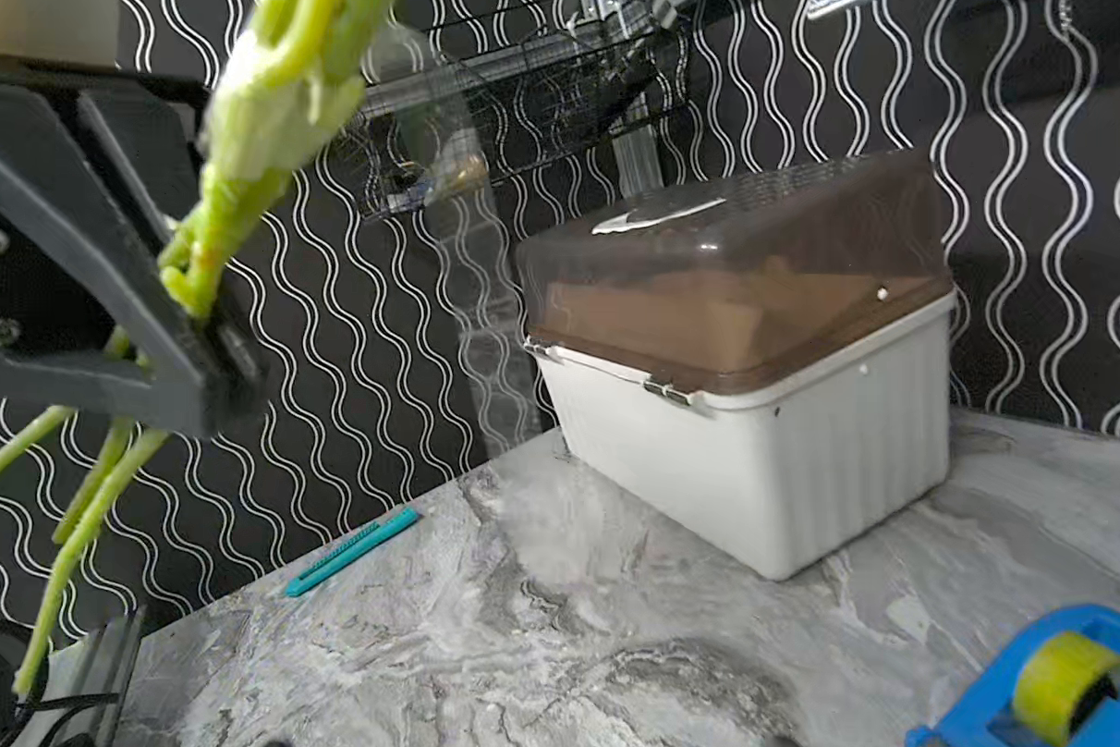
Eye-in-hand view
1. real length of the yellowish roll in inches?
End to end, the yellowish roll spans about 1.6 in.
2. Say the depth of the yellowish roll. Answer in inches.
The yellowish roll appears at a camera distance of 9.2 in.
